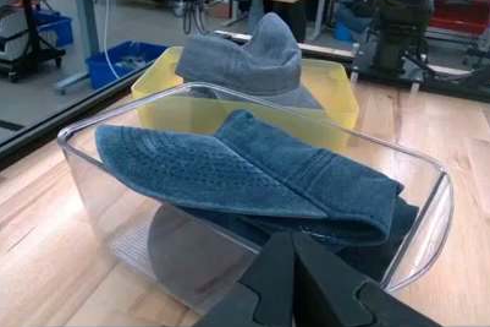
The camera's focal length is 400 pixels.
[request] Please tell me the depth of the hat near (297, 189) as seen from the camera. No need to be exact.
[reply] Approximately 23cm
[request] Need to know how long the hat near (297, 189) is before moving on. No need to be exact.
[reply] Approximately 17cm
